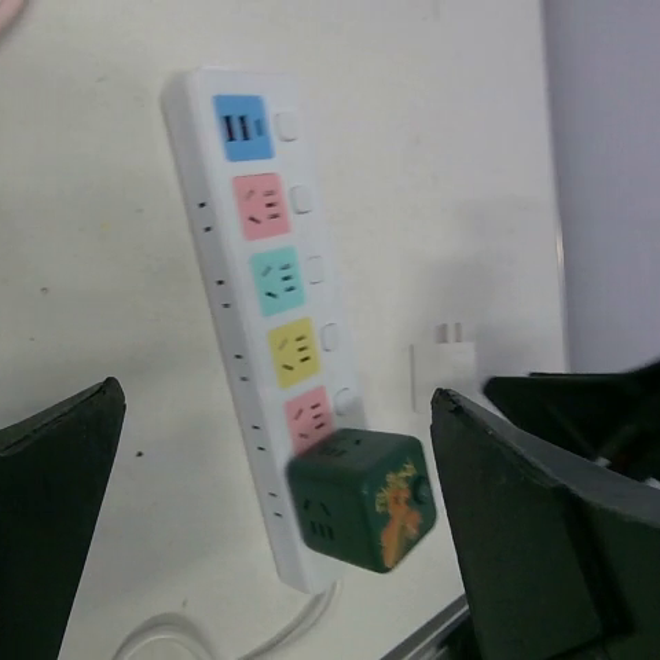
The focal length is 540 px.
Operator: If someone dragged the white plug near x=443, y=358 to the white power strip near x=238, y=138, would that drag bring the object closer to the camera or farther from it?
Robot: closer
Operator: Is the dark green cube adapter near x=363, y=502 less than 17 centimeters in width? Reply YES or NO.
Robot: YES
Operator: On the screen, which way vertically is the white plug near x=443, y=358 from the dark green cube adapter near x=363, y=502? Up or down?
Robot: up
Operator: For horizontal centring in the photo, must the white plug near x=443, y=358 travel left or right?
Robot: left
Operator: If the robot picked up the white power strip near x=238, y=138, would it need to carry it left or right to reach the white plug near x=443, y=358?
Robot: right
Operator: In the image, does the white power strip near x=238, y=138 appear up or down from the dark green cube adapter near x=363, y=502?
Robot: up
